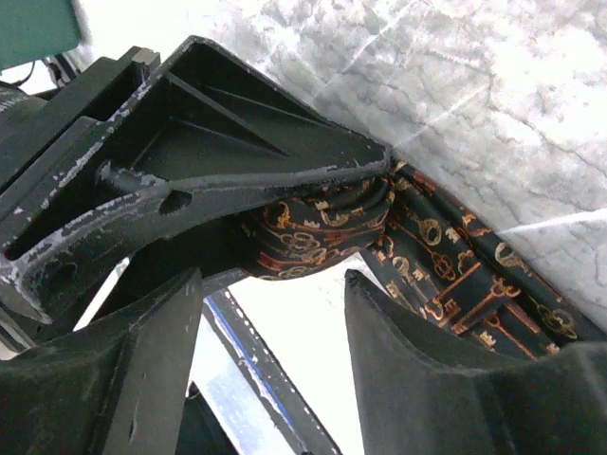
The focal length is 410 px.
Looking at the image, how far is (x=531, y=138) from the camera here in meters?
0.113

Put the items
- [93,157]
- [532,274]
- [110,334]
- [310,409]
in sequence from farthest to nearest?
1. [310,409]
2. [532,274]
3. [93,157]
4. [110,334]

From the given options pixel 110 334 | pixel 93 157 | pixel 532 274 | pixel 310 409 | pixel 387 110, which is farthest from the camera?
pixel 310 409

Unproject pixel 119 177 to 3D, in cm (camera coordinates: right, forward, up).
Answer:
(-5.0, 10.9, 1.3)

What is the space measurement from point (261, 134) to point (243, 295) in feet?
0.796

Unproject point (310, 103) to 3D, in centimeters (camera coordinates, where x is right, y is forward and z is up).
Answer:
(0.3, 17.8, 5.3)

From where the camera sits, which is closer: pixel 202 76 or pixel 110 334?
pixel 110 334

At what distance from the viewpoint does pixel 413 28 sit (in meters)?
0.125

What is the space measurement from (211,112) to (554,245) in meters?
0.111

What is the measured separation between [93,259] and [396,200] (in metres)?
0.104

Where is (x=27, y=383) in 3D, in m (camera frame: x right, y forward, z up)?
(-0.034, 0.049, -0.019)

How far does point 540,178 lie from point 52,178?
0.421 feet

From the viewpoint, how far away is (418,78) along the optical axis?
5.16 inches

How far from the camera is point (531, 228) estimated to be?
0.407 ft

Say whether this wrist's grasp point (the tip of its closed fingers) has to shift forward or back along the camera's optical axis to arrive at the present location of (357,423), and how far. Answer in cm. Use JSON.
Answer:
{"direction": "forward", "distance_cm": 13.7}

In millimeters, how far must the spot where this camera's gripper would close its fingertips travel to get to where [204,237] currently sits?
32

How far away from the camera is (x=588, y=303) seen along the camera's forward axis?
4.74 inches

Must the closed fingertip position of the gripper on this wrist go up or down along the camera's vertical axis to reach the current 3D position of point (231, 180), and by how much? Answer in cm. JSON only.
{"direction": "up", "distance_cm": 3.1}

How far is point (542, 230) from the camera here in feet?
0.400

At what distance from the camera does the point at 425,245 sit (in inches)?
5.88

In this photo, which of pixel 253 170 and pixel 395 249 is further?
pixel 395 249

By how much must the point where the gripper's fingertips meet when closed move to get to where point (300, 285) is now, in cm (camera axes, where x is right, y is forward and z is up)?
(0.9, 11.3, -1.9)

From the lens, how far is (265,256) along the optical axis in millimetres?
152

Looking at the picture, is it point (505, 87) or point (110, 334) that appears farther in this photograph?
point (505, 87)

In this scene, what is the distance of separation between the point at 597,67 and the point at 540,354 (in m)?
0.084

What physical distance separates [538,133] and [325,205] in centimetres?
6.4

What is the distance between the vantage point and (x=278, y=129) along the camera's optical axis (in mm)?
146
